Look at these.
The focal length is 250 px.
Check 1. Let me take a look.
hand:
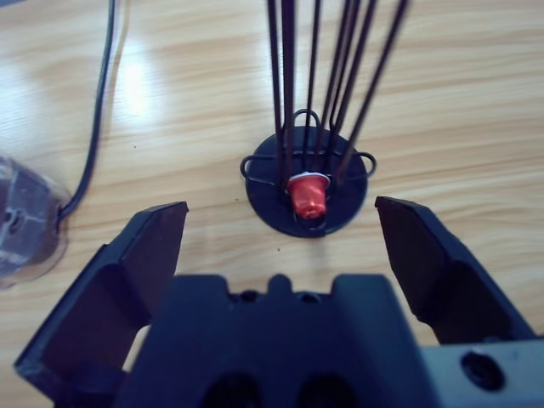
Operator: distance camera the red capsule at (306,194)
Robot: about 186 mm
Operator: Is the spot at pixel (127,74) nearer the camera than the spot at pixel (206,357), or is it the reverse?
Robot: the spot at pixel (206,357)
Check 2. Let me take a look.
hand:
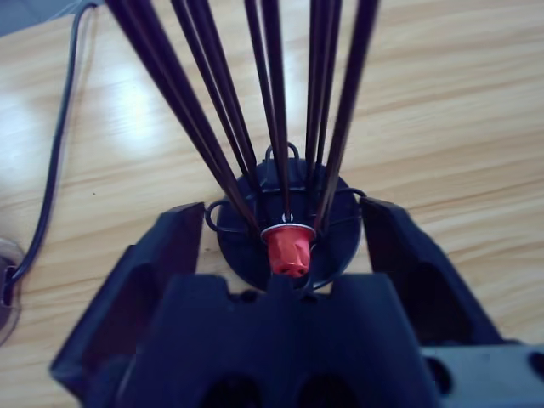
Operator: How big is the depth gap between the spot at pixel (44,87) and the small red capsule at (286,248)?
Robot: about 125 mm
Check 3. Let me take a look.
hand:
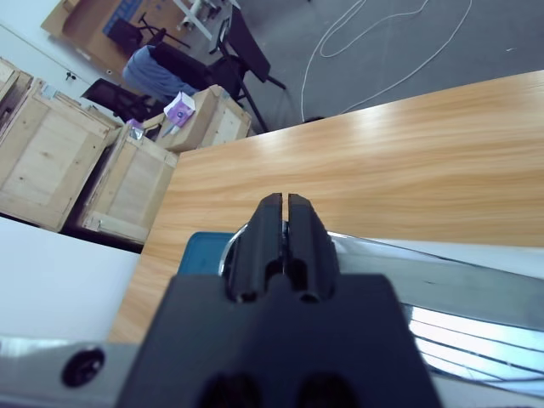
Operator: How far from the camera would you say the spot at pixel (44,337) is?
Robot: about 633 mm
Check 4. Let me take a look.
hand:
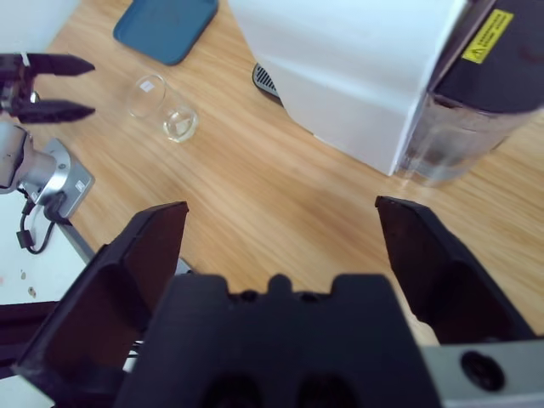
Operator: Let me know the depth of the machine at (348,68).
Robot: about 200 mm
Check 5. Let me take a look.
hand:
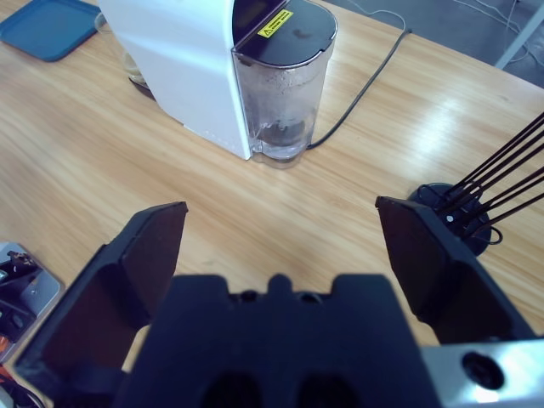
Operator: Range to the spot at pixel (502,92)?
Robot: about 430 mm
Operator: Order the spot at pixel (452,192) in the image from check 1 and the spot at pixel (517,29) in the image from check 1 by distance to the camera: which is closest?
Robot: the spot at pixel (452,192) in the image from check 1
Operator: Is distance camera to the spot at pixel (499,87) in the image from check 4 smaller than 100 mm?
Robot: no
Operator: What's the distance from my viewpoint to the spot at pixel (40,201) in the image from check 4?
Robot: about 484 mm
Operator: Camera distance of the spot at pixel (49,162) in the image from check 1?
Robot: about 246 mm
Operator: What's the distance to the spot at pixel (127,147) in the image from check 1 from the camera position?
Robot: about 251 mm
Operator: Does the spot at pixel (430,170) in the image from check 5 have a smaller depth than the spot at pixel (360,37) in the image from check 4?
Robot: no
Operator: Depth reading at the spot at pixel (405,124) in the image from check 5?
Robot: about 405 mm
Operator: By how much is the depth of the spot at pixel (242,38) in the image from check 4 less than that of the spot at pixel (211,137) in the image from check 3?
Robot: 822 mm
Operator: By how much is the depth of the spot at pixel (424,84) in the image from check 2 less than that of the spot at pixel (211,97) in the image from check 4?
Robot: 206 mm
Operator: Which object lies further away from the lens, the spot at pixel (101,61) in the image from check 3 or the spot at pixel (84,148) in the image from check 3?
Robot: the spot at pixel (101,61) in the image from check 3
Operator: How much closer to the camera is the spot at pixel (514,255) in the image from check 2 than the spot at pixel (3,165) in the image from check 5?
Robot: 197 mm
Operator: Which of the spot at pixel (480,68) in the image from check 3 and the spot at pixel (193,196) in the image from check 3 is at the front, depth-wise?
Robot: the spot at pixel (193,196) in the image from check 3
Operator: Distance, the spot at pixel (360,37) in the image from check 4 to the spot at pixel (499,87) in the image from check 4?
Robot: about 95 mm
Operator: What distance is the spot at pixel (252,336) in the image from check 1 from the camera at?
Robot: about 47 mm
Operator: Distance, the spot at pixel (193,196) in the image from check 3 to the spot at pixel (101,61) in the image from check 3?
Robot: about 3865 mm
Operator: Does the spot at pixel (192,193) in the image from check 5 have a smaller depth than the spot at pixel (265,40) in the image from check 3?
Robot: yes
